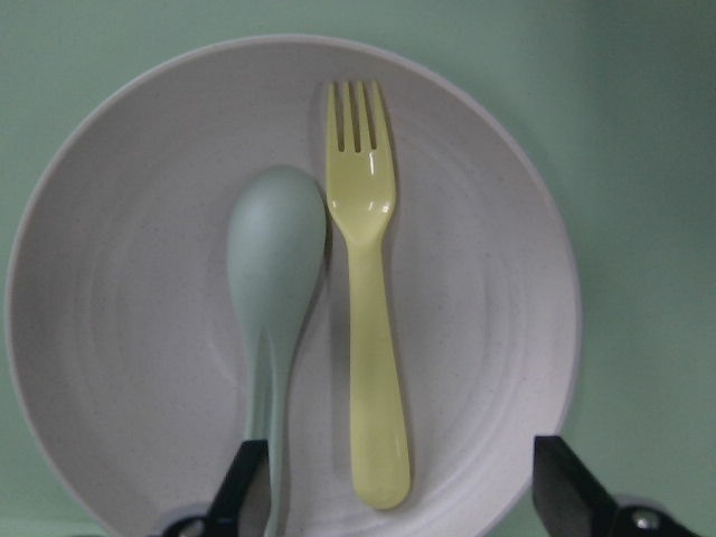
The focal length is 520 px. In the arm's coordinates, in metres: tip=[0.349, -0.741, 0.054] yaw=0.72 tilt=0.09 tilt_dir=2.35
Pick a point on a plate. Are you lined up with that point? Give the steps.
Plate: pixel (134, 336)
Going straight down, the gripper lands at: (393, 419)
Error right in the image ≈ -0.100 m
Error up in the image ≈ 0.033 m
Image right, in the arm's axes = (cos(yaw), sin(yaw)) = (cos(0.72), sin(0.72)) = (0.752, 0.659)
Image up, in the arm's axes = (-sin(yaw), cos(yaw)) = (-0.659, 0.752)
Move = error right × image right + error up × image up = -0.100 × (0.752, 0.659) + 0.033 × (-0.659, 0.752) = (-0.097, -0.041) m
Goal = tip + move = (0.349, -0.741) + (-0.097, -0.041) = (0.252, -0.782) m
Distance to move = √((-0.097)² + (-0.041)²) = 0.105 m
Lined up (within 0.02 m)? 0.105 ≥ 0.02, so no
